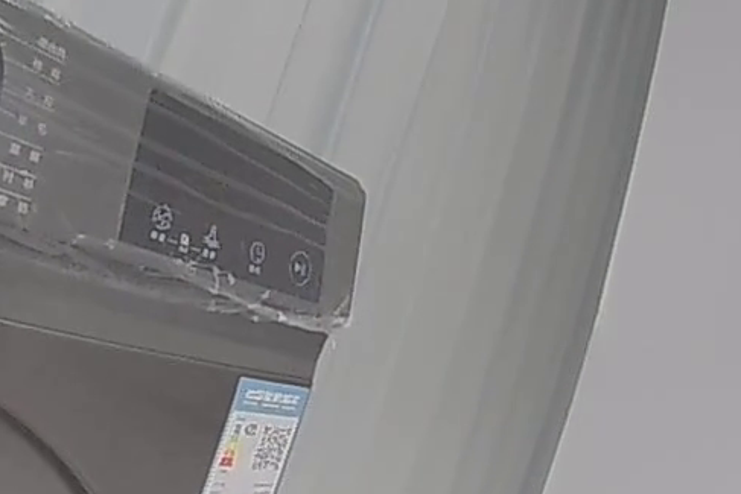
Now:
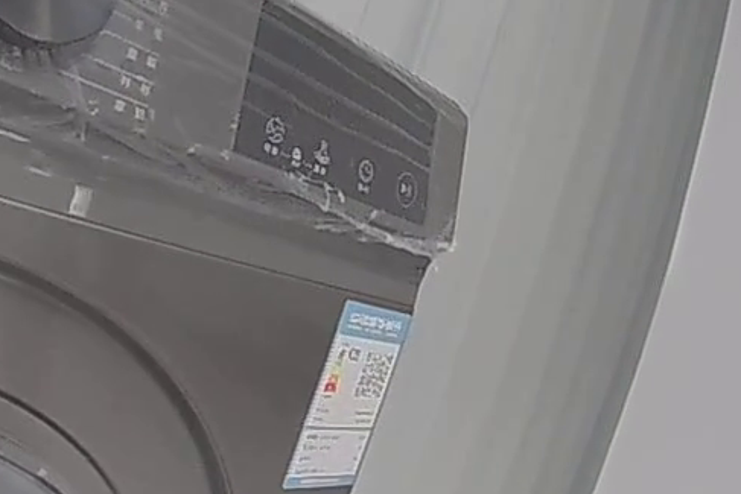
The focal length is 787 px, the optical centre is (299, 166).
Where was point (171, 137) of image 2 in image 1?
[55, 229]
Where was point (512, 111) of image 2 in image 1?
[435, 166]
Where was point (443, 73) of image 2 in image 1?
[356, 138]
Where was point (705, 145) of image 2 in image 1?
[632, 192]
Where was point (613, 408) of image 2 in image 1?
[545, 453]
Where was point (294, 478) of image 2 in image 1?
out of view
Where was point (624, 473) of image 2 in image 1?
out of view
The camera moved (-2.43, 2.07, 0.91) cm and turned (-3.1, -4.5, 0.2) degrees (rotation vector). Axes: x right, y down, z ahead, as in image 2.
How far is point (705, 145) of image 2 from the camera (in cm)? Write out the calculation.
Match in image 1: (632, 192)
Lens distortion: too large to triangulate
Estimated depth ≈ 238.3 cm
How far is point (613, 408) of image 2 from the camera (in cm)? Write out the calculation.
Match in image 1: (545, 453)
Lens distortion: too large to triangulate
Estimated depth ≈ 228.0 cm
